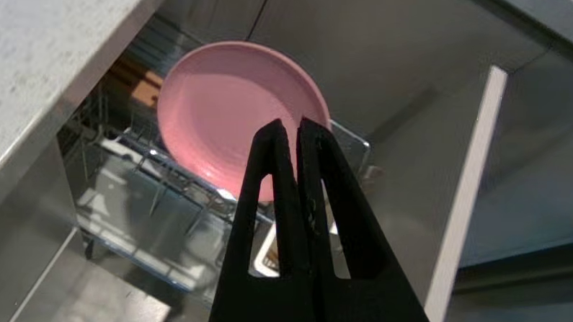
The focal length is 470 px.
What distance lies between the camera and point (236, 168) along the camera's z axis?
632 millimetres

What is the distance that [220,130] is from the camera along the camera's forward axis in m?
0.614

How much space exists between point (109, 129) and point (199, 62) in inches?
8.03

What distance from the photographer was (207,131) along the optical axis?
0.615m

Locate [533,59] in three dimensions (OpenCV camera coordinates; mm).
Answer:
(310, -129, 618)

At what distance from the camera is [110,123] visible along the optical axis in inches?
26.14

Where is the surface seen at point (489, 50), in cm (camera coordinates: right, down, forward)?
(26.0, -14.4, 62.9)

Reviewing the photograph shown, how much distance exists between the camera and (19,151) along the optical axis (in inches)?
11.32

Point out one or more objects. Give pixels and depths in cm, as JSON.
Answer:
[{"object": "plate", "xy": [233, 106], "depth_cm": 59.1}]

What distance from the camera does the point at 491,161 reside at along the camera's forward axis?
821 mm

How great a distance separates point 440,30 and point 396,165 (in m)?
0.188

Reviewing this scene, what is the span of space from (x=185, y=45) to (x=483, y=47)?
1.371 feet

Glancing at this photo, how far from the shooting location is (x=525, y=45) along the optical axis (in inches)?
23.78

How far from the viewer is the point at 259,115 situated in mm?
593

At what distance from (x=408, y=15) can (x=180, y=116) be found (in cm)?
32.7
